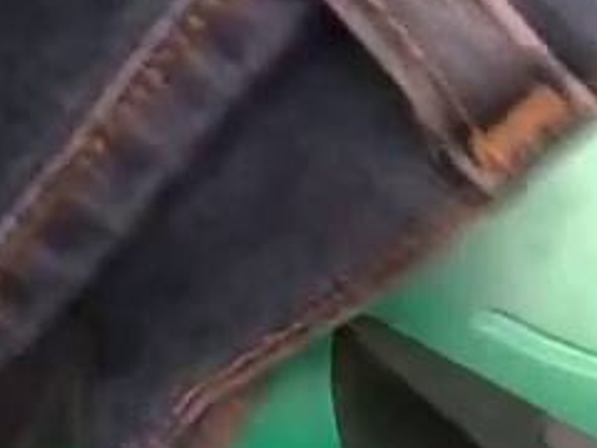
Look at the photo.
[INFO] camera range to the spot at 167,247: 10 centimeters
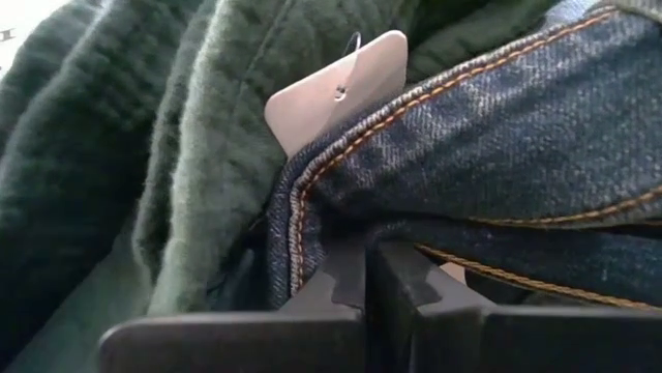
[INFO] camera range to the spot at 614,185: 8 centimeters
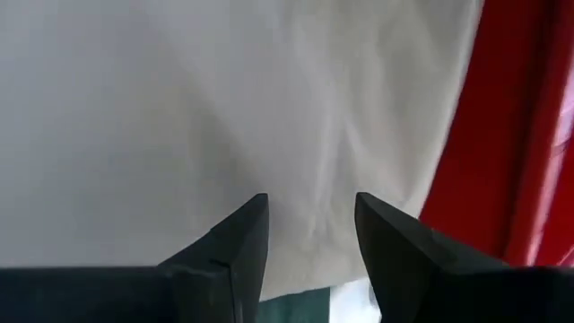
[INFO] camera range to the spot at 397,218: 8 centimeters
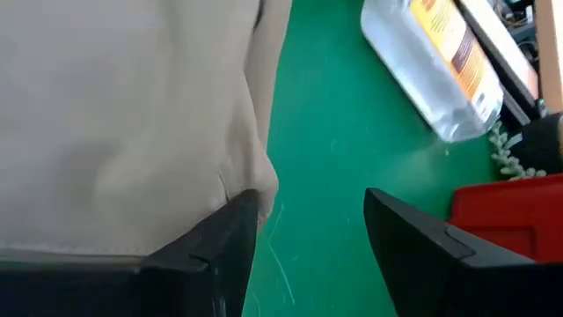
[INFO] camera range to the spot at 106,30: 12 centimeters
